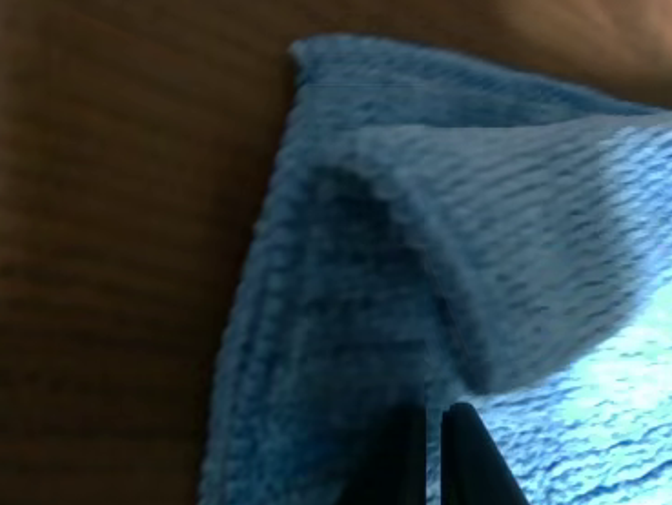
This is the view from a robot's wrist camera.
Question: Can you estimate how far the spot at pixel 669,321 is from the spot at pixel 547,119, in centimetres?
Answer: 5.8 cm

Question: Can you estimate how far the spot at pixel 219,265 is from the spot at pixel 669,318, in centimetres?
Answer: 9.9 cm

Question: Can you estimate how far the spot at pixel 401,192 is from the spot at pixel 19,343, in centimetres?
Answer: 4.7 cm

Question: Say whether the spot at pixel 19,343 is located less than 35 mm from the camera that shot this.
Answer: no

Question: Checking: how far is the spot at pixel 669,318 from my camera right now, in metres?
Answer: 0.123 m

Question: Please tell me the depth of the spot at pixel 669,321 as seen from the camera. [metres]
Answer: 0.123 m

